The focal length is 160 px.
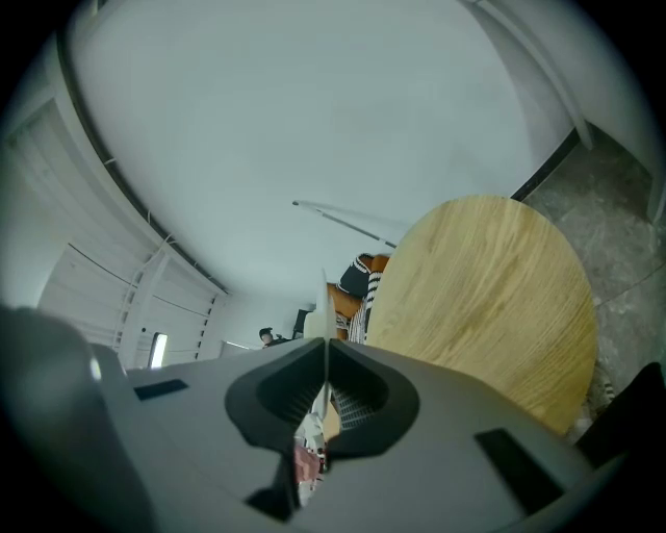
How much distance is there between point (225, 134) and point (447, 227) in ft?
2.85

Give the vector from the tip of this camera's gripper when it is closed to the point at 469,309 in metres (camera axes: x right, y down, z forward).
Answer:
(0.226, 0.020, 0.089)

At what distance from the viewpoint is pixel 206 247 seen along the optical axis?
1.43 m

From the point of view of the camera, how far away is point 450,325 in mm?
226

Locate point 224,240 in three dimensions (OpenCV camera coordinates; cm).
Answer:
(-98.2, -20.7, 127.0)

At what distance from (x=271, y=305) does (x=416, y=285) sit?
3.11 metres

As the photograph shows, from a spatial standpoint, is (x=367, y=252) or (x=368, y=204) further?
(x=367, y=252)

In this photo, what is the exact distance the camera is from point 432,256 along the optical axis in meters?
0.32

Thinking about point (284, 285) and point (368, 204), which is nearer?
point (368, 204)

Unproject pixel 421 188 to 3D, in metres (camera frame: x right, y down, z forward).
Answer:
(0.411, -0.339, 0.616)

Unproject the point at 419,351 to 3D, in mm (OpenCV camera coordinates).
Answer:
(185, 184, 277)

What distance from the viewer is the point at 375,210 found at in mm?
782

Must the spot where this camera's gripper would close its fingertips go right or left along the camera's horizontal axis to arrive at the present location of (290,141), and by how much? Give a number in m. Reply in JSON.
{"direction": "left", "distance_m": 0.153}

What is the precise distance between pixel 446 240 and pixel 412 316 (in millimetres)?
189

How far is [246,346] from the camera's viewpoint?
2.67 meters

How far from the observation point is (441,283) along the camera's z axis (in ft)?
0.90

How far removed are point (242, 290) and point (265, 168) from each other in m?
2.86

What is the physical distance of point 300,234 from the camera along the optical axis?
105.6 centimetres

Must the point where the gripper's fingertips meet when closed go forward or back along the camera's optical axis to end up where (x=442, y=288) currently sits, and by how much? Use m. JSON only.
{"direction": "forward", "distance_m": 0.162}

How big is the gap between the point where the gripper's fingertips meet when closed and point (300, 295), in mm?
2405

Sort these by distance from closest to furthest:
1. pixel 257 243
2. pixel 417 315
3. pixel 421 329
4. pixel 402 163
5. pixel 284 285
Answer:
1. pixel 421 329
2. pixel 417 315
3. pixel 402 163
4. pixel 257 243
5. pixel 284 285

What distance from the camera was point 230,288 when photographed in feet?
9.78

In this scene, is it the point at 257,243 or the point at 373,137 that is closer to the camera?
the point at 373,137

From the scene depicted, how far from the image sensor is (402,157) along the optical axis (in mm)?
515

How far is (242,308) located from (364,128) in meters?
3.45

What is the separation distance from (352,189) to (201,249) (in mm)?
1802

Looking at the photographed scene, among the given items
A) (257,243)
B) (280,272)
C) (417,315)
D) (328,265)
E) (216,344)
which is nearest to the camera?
(417,315)
